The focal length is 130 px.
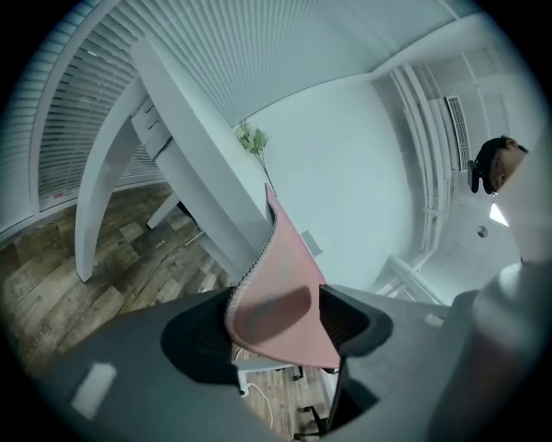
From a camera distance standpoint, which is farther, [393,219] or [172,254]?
[393,219]

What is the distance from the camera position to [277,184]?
51.38 inches

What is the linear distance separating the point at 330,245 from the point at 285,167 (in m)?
1.14

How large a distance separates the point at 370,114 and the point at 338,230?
5.073 feet

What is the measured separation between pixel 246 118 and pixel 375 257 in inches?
102.42

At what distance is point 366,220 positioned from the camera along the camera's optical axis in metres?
1.59

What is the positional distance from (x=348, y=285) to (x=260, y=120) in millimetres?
2643

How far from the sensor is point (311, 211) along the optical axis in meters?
1.45

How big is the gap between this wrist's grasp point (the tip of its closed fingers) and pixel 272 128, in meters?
1.24

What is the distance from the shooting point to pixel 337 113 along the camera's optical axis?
3.619ft

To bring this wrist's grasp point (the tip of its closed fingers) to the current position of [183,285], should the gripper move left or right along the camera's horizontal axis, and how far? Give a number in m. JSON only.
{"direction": "left", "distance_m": 0.559}

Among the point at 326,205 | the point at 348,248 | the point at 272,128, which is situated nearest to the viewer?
the point at 272,128

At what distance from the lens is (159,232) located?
626 mm

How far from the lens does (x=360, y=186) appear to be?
1.43m

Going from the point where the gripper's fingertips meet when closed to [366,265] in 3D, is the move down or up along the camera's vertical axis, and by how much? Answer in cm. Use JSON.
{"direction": "down", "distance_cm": 68.8}

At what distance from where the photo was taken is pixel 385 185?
1459 millimetres

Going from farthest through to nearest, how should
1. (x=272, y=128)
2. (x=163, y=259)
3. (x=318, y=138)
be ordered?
(x=318, y=138) → (x=272, y=128) → (x=163, y=259)

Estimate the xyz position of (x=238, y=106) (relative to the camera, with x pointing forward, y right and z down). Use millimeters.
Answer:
(665, -252, -748)

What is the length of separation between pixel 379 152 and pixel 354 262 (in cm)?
160.8

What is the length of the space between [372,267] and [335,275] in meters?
0.76

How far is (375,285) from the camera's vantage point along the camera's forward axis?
7.078ft

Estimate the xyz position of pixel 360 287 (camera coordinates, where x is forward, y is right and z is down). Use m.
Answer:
(2.084, 1.591, 1.245)

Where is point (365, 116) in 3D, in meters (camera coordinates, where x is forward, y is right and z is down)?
(1.131, 1.056, -1.273)

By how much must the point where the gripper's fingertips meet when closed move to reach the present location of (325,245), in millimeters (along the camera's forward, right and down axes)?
(1525, 623, 259)

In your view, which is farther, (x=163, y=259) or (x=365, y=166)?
(x=365, y=166)

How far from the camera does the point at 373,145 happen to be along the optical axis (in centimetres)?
126.5
